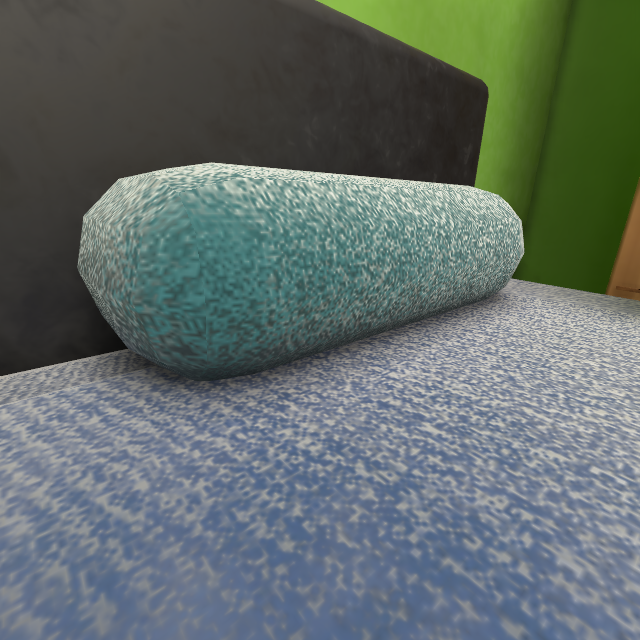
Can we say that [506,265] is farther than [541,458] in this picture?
Yes

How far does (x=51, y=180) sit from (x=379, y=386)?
0.368 metres

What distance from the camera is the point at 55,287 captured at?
369 mm

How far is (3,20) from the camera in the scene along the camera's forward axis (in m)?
0.298

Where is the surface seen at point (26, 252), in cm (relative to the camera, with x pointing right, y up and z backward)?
(-28.9, 6.6, -34.7)

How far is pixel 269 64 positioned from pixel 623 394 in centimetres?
51.9

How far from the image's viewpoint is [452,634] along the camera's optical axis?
0.117 metres

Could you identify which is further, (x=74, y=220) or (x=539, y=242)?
(x=539, y=242)

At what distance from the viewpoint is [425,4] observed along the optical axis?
0.777 metres

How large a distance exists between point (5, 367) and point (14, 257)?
0.372 feet

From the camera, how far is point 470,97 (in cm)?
74.1

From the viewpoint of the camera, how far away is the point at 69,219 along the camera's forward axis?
1.187ft

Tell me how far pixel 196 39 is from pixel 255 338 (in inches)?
14.49

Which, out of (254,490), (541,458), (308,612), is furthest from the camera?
(541,458)

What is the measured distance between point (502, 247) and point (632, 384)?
0.215 metres

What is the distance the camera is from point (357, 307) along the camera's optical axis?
0.299 meters

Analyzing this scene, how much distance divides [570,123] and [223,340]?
1570 mm

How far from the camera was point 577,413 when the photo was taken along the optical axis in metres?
0.244

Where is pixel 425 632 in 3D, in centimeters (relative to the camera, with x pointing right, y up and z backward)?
(3.5, -10.4, -11.7)

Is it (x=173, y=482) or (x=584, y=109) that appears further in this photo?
(x=584, y=109)

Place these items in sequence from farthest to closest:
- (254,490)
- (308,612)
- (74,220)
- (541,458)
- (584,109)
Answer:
(584,109) → (74,220) → (541,458) → (254,490) → (308,612)

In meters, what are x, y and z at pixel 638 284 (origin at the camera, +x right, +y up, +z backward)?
(0.741, 0.083, -0.821)

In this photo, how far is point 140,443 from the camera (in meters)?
0.203
